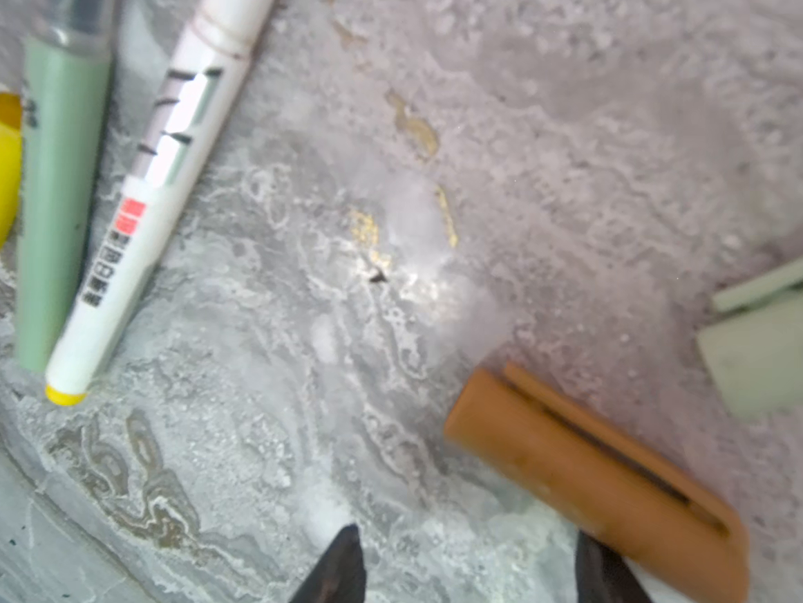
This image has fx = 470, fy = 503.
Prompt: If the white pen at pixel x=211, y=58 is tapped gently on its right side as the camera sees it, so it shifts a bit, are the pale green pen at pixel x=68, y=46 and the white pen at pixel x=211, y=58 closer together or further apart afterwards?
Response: Closer together.

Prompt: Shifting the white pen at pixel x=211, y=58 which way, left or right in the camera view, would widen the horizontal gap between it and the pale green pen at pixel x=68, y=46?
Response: Right.

